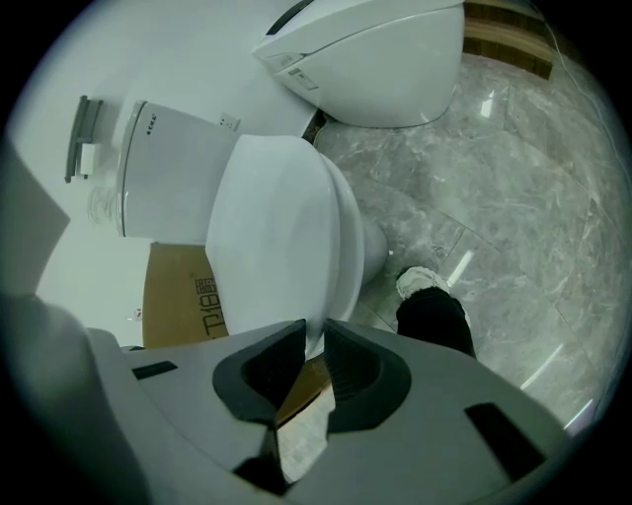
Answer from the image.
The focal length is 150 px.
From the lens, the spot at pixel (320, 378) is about 15.5 in away.
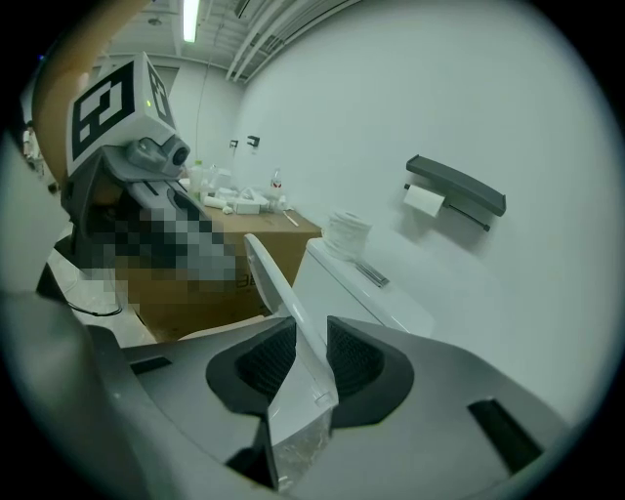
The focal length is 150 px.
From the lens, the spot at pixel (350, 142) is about 22.2 in away.
